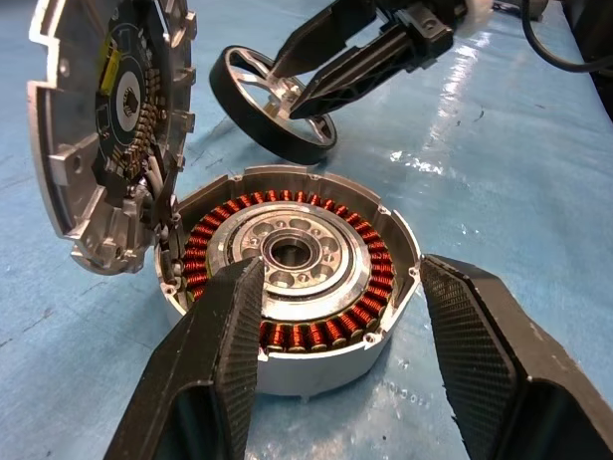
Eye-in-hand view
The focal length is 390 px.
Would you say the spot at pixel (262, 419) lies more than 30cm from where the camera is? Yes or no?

No

